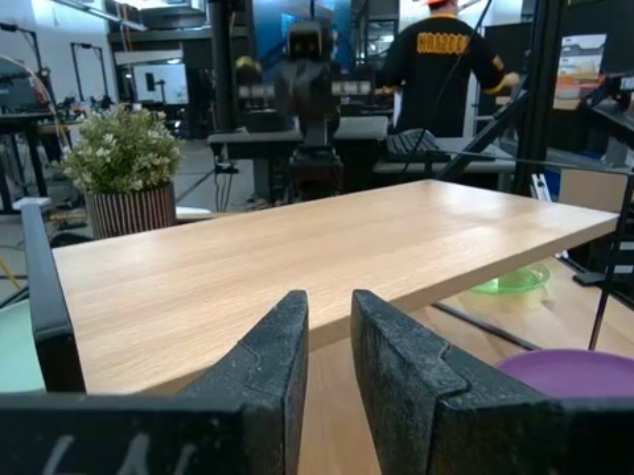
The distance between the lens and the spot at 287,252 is 28.0 cm.
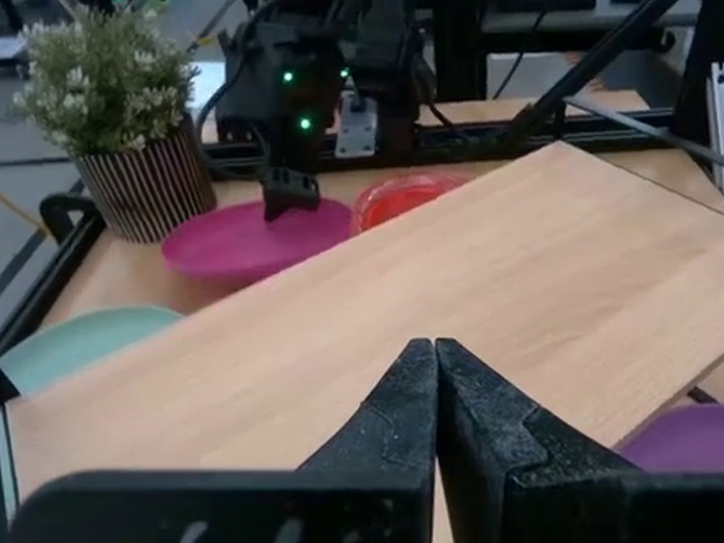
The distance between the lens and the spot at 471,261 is 31.3 cm.
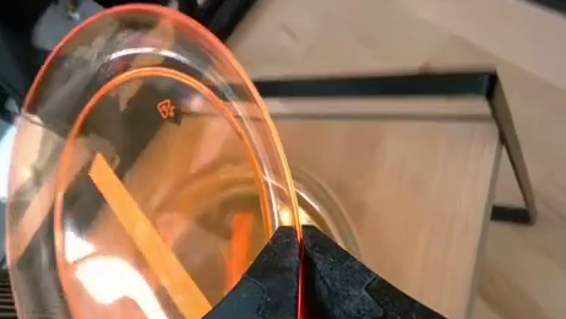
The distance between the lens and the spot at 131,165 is 14.3 cm.
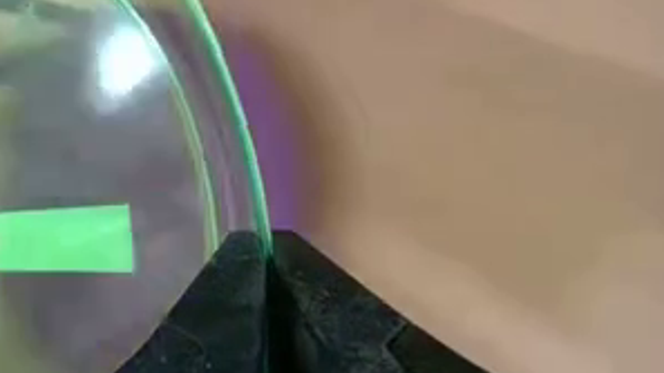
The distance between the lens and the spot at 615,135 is 27.0 cm.
